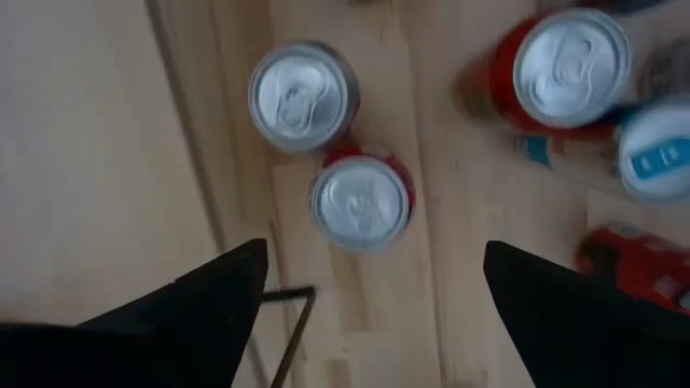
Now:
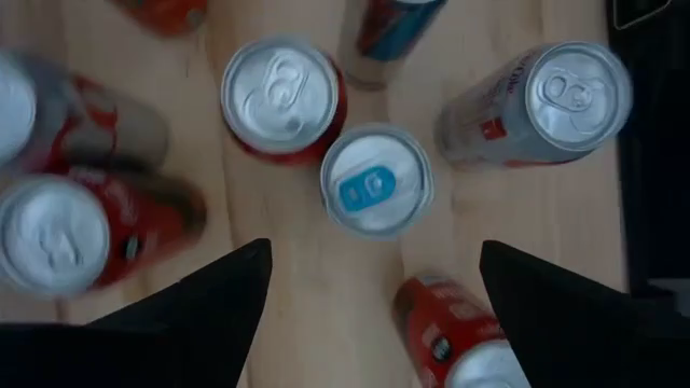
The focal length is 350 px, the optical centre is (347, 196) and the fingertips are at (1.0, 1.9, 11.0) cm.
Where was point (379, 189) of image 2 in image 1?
[674, 159]
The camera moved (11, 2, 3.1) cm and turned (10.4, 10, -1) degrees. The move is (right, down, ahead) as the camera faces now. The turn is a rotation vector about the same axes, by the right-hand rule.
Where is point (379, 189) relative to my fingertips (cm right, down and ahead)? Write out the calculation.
Same point in image 1: (674, 159)
Lens distortion: small
Without the rotation = (674, 159) rotated by (-10.4, -10, 1) degrees = (575, 228)
Shift in x = 575 - 379 = 196 px
Pixels from centre = 575 - 347 = 228 px
Depth = (focal length * move right - pixels from centre * move ahead) / shift = (350 * 11 - 228 * 3.1) / 196 = (3850 - 706.8) / 196 = 3143.2 / 196 = 16.0 cm
Right of the camera = (x - centre x) * depth / focal length = (379 - 347) * 16.0 / 350 = 1.5 cm
Down from the camera = (y - centre y) * depth / focal length = (189 - 196) * 16.0 / 350 = -0.3 cm
Offset = (right, down, depth) - fingertips = (1.5, -0.3, 16.0) - (1.0, 1.9, 11.0) = (0.5, -2.2, 5.0) cm
Between the fingers? no
